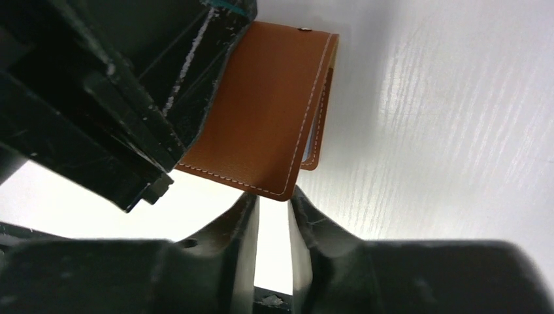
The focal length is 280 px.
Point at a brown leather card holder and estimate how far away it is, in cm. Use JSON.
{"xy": [247, 154], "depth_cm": 11.9}
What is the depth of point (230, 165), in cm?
12.0
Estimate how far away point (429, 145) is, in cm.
14.4
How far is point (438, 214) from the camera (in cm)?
15.9
